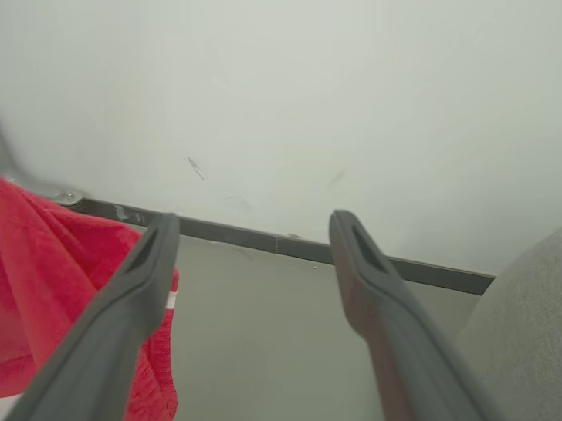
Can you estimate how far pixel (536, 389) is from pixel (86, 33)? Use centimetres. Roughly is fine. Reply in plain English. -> Close to 79 cm.
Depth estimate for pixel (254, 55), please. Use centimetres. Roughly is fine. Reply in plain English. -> The depth is 61 cm.
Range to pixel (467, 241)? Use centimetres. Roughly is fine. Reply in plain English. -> 70 cm.
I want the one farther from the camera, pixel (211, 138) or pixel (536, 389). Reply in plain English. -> I think pixel (211, 138).
